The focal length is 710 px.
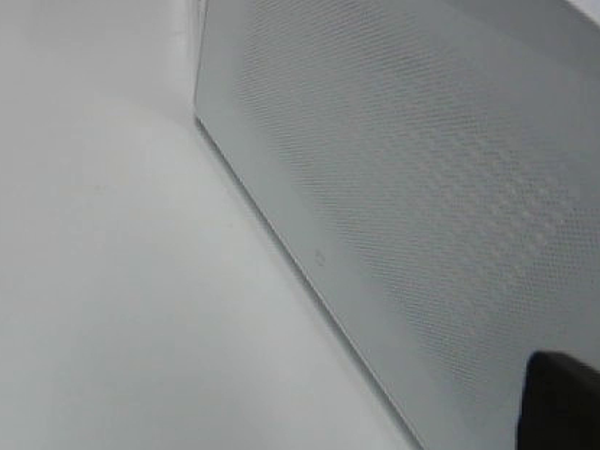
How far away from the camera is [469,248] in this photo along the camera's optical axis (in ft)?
1.034

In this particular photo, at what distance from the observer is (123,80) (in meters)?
0.550

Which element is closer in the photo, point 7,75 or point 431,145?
point 431,145

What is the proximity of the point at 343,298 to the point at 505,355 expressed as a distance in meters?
0.125

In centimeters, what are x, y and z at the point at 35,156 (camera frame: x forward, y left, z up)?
(48.2, 18.3, 4.7)

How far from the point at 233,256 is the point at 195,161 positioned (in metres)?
0.089

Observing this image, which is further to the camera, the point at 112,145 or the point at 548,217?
the point at 112,145

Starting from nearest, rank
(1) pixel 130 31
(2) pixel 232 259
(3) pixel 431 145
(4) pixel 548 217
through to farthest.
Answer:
(4) pixel 548 217, (3) pixel 431 145, (2) pixel 232 259, (1) pixel 130 31

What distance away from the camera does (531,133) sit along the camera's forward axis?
26.9cm

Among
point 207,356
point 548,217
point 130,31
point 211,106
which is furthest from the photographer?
point 130,31

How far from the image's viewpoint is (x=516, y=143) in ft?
0.907

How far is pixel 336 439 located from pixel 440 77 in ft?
0.667

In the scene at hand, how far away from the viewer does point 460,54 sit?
0.943ft

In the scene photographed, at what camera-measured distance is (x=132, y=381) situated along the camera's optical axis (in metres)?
0.389

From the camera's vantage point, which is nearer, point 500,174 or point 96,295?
point 500,174

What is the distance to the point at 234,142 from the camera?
488mm

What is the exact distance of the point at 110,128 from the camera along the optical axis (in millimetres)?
514

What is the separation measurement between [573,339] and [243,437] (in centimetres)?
18.1

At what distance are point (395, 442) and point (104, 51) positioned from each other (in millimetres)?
375

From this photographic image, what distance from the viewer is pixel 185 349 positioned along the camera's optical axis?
409 mm

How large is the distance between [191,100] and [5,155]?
0.148 m

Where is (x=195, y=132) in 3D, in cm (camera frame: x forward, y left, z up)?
(53.0, 7.8, 6.9)

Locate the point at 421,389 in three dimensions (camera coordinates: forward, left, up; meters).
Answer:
(0.381, -0.063, -0.086)
